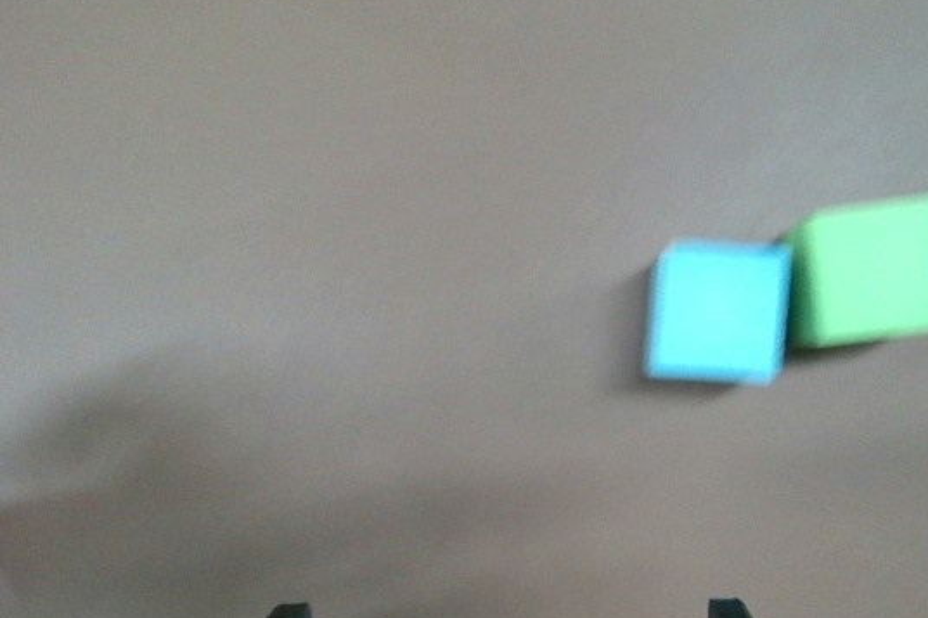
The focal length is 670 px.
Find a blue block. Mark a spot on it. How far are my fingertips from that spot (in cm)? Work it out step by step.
Where the fingertips would meet: at (513, 610), depth ≈ 16.4 cm
Blue block: at (717, 319), depth ≈ 31.5 cm
Forward = object depth − fingertip depth = 31.5 − 16.4 = 15.1 cm
Right of the fingertips ≈ 8.6 cm
Down from the fingertips ≈ -8.2 cm
Straight-line distance = √(forward² + right² + down²) = √(15.1² + 8.6² + (-8.2)²) = 19.2 cm
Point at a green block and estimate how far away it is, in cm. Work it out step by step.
Pixel: (871, 260)
Edge pixels: (858, 205), (876, 340)
Apparent span = √((876 − 858)² + (340 − 205)²) = 136 px
Real span ≈ 6.4 cm
Depth = focal length × real span / apparent span = 670 × 6.4 / 136 = 31.5 cm
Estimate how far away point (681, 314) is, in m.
0.317
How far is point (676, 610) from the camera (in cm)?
38.0
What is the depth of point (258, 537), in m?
0.394
